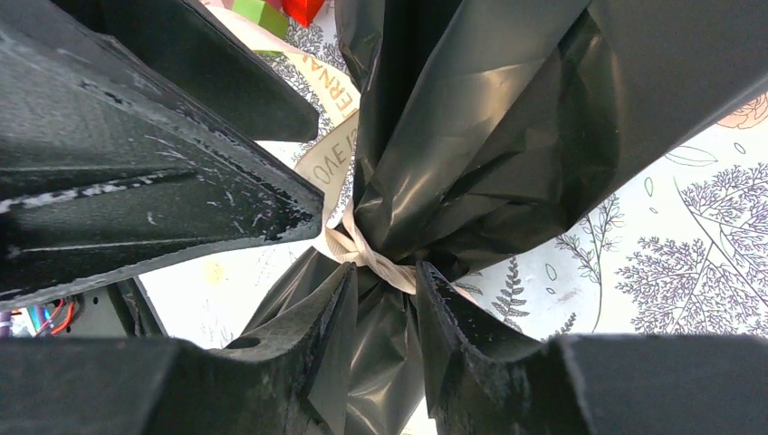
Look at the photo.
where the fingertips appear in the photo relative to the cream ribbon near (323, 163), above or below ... Below
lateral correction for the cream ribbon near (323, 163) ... Left
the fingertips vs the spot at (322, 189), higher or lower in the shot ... Lower
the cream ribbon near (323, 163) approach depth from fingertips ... 5.1 cm
